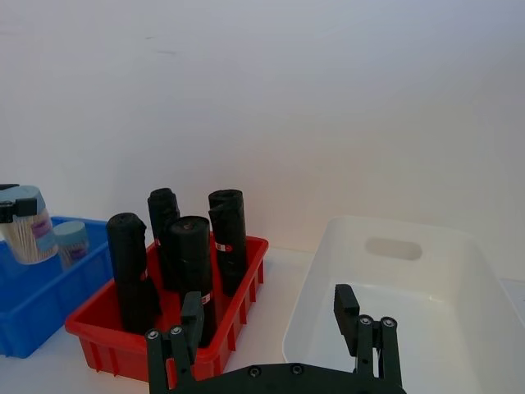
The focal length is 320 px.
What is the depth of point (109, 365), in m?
0.363
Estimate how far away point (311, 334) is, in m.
0.403
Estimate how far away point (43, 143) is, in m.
0.690
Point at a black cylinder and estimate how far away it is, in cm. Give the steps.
Pixel: (226, 204)
Opposite edges: (215, 243), (245, 241)
Size in the image = √((245 - 215)² + (243 - 241)²) = 30 px
Real size ≈ 4.1 cm
Depth = focal length × real size / size in the image = 320 × 4.1 / 30 = 43.7 cm
